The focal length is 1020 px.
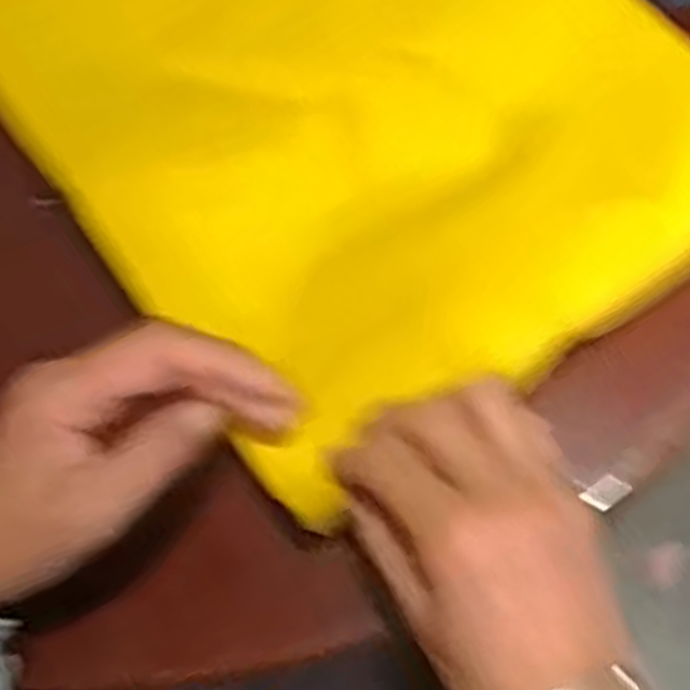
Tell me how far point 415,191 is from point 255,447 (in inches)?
5.45

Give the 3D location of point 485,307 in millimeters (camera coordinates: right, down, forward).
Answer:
(62, -16, 448)

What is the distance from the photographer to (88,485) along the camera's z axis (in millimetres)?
396

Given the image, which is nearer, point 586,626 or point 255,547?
point 586,626

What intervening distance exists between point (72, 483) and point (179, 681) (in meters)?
0.12

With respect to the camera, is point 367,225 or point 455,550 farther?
point 367,225

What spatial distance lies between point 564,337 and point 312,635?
6.76 inches

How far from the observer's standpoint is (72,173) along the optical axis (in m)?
0.50

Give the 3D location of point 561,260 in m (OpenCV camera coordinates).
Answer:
(0.096, -0.038, 0.446)

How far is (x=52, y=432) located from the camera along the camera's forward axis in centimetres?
39.6

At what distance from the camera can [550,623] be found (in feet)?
1.12

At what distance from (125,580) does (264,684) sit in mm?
475

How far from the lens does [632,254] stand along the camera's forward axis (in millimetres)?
438

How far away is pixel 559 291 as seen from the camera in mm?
442

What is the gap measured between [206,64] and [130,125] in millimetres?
47

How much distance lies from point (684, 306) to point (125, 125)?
28.6 centimetres

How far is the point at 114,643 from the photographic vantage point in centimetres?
47.2

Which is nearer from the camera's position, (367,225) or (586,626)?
(586,626)

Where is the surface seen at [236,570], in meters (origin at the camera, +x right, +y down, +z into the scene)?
(-0.048, 0.104, 0.490)

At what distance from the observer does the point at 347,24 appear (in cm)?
50.3

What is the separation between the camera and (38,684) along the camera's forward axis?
18.33 inches
